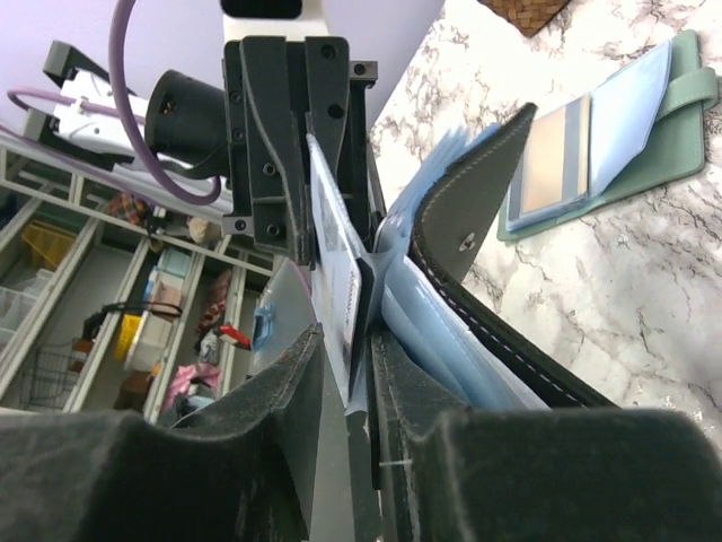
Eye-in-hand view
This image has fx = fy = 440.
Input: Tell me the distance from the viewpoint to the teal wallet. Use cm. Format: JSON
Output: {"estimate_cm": 25.9}
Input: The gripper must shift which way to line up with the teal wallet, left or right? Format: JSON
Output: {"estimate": "right"}
